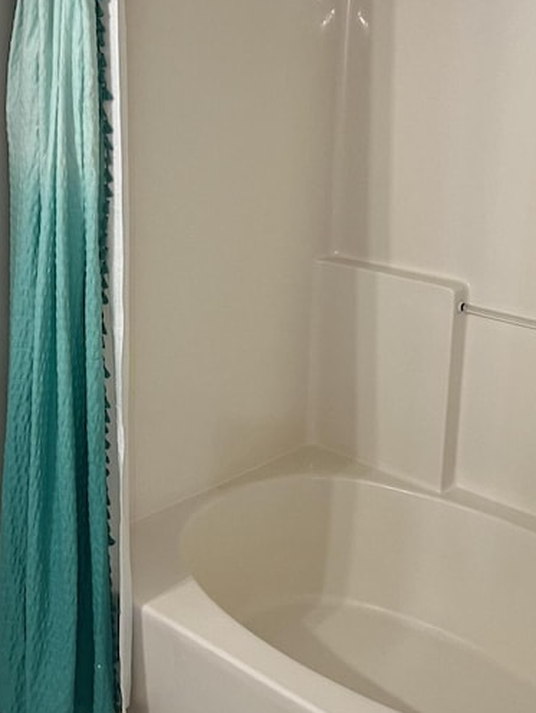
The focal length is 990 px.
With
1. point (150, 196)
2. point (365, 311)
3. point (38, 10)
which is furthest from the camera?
point (365, 311)

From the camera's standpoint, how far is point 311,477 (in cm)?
258

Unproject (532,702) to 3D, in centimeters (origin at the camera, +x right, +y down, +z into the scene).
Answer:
(59, 77, 224)

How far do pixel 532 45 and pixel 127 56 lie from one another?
883mm

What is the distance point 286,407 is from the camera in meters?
2.67

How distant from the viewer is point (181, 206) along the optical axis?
221 cm

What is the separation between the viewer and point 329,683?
1799mm

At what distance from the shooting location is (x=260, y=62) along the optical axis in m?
2.28

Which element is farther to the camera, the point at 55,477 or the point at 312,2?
the point at 312,2

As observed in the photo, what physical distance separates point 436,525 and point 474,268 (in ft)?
2.10

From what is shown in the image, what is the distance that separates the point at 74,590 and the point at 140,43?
109 cm

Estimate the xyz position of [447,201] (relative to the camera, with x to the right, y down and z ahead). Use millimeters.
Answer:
(433, -372, 2360)

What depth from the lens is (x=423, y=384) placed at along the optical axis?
2465 mm

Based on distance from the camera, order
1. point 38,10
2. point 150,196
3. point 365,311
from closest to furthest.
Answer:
point 38,10 < point 150,196 < point 365,311

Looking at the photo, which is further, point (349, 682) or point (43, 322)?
point (349, 682)

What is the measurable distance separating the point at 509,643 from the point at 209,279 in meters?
1.11

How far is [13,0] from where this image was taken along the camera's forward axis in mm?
1861

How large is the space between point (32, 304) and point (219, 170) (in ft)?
2.01

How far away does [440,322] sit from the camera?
93.9 inches

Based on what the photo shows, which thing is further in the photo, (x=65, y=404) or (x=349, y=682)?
(x=349, y=682)

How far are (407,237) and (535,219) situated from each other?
14.1 inches

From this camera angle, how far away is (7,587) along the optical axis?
2023mm

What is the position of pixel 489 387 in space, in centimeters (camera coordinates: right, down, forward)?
(53, 7, 238)
